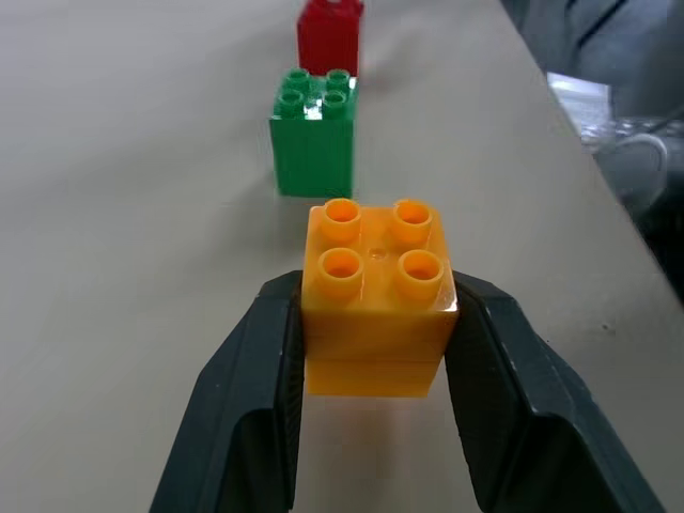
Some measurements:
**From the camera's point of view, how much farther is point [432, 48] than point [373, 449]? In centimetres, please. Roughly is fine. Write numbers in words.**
sixteen centimetres

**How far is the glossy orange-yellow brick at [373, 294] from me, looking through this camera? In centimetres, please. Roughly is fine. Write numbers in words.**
nine centimetres

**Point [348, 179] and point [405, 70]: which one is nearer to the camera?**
point [348, 179]

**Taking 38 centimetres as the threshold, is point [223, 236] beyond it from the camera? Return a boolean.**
false

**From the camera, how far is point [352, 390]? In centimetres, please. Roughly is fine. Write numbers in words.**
eleven centimetres

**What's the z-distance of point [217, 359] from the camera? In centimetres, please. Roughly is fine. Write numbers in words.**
seven centimetres

